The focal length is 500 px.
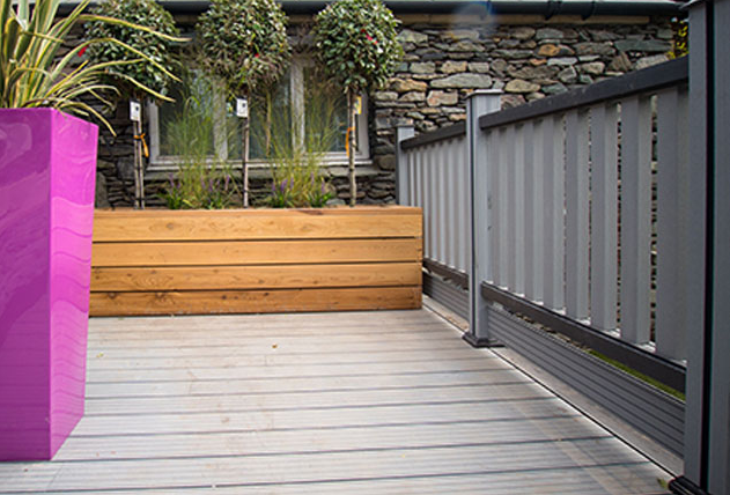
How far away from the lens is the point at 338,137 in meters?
4.16

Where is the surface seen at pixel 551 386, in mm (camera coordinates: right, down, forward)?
(640, 483, 1935)

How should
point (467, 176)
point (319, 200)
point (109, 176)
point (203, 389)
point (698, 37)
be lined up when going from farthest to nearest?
point (109, 176), point (319, 200), point (467, 176), point (203, 389), point (698, 37)

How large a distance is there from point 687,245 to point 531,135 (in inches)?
32.6

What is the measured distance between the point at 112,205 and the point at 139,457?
294 cm

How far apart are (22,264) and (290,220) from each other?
1.64 meters

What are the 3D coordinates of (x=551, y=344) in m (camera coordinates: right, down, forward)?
(0.62, 0.32, 1.86)

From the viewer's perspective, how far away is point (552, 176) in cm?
182

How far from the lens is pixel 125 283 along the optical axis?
2.65 meters

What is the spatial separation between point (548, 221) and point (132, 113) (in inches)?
92.3

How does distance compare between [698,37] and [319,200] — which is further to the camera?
[319,200]

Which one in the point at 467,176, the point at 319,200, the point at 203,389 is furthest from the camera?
the point at 319,200

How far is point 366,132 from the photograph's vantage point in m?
4.19

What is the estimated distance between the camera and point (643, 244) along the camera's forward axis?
140cm

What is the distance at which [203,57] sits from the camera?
125 inches

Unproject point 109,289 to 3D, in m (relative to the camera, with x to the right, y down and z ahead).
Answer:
(-1.43, 0.23, 2.65)

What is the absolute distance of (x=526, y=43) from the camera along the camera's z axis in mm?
4398

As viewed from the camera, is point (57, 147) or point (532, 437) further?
point (532, 437)

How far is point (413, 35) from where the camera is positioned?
4115 mm

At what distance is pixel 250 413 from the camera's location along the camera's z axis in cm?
162

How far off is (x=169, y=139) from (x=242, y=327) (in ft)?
4.85

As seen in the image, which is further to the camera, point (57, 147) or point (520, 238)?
point (520, 238)

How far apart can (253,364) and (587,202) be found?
1346 millimetres
